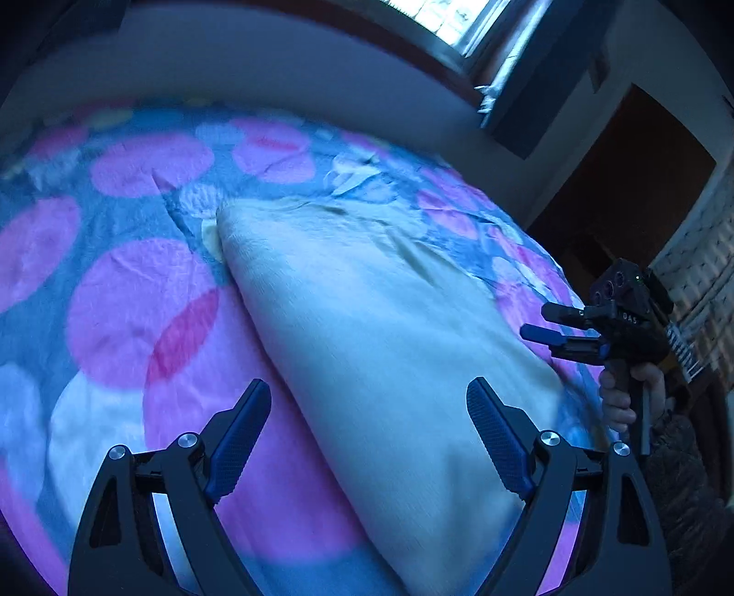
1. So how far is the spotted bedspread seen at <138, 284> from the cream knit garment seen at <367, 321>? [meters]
0.148 m
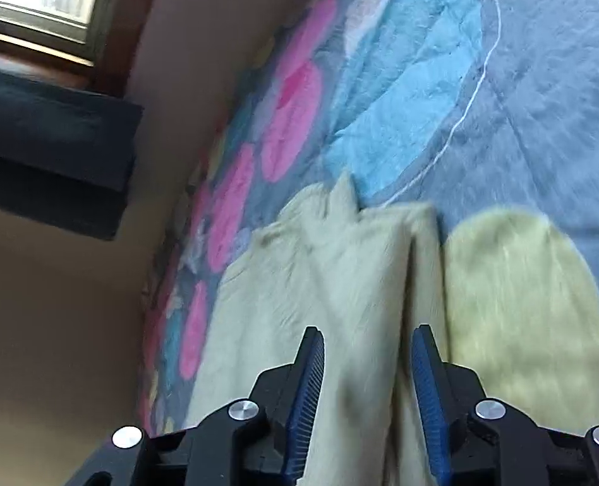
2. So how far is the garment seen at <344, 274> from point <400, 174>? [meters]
0.058 m
